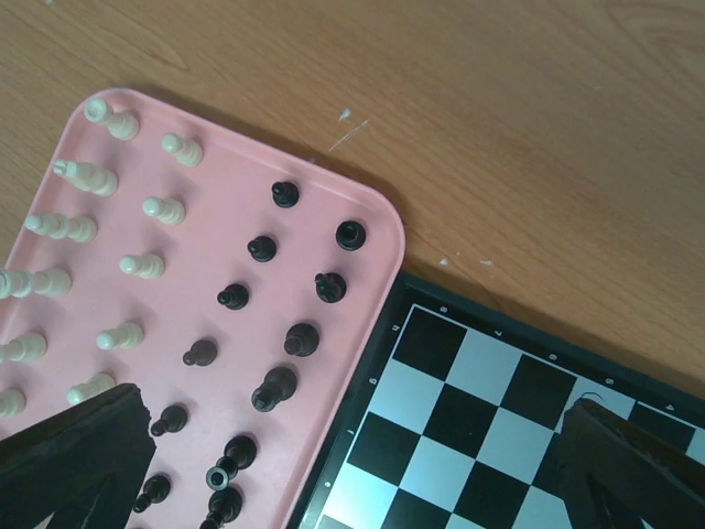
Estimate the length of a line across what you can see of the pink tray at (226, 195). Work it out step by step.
Real size ~ 22.0 cm
Edge pixels: (11, 253), (340, 397)
Size in the image = sqrt((340 - 11)**2 + (397 - 253)**2) = 359 px
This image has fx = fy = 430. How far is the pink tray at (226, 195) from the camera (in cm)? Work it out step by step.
Distance from the camera = focal length * real size / size in the image = 430 * 22.0 / 359 = 26.4 cm
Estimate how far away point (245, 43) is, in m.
0.27
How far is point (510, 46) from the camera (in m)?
0.25
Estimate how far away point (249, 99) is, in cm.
26.6
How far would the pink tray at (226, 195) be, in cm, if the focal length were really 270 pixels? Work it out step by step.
Distance from the camera = focal length * real size / size in the image = 270 * 22.0 / 359 = 16.5 cm
